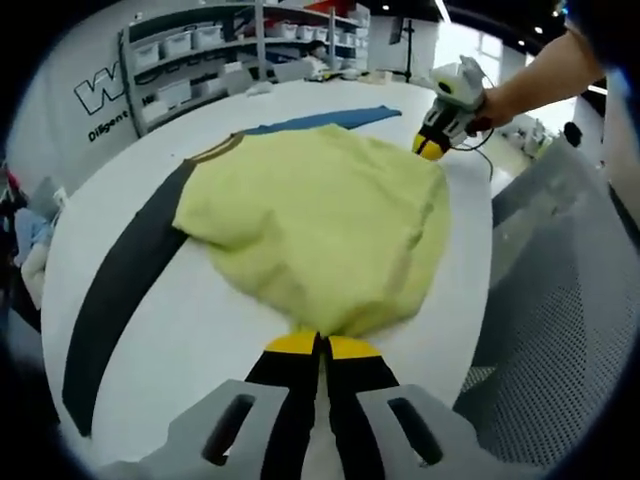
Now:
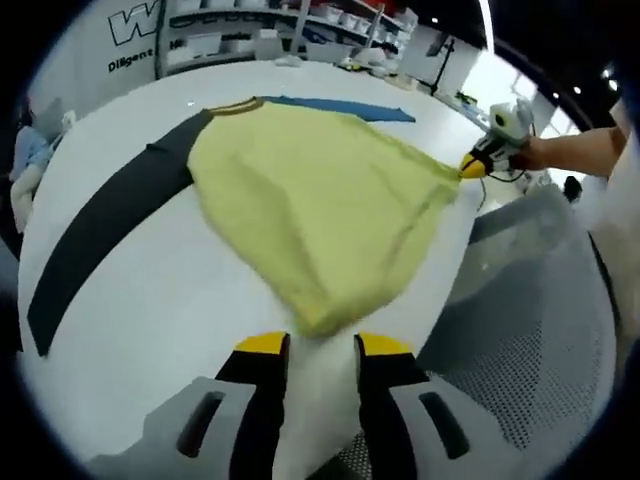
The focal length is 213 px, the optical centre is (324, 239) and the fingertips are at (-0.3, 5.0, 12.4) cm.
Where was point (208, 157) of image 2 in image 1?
[198, 206]
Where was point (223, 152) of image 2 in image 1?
[212, 198]
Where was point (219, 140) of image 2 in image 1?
[205, 187]
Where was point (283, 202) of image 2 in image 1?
[280, 233]
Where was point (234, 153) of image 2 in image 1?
[223, 196]
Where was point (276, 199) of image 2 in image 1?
[273, 232]
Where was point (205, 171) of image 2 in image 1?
[199, 221]
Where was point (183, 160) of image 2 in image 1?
[174, 215]
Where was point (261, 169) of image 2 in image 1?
[252, 205]
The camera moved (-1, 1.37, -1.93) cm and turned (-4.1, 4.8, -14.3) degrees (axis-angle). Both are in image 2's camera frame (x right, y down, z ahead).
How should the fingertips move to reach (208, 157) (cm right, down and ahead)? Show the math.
Match in image 1: (198, 206)
Lens distortion: too large to triangulate
Depth by eye ≈ 21.7 cm
Right of the camera ≈ -14.1 cm
Down from the camera ≈ -9.9 cm
Offset = (right, down, depth) − fingertips = (-14.1, -9.9, 21.7) − (-0.3, 5.0, 12.4) = (-13.8, -14.9, 9.3) cm
Would closing now pinch that exact spot? no
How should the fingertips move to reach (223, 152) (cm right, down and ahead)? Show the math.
Match in image 1: (212, 198)
Lens distortion: too large to triangulate
Depth by eye ≈ 22.9 cm
Right of the camera ≈ -12.6 cm
Down from the camera ≈ -10.8 cm
Offset = (right, down, depth) − fingertips = (-12.6, -10.8, 22.9) − (-0.3, 5.0, 12.4) = (-12.3, -15.8, 10.5) cm
Would closing now pinch that exact spot? no
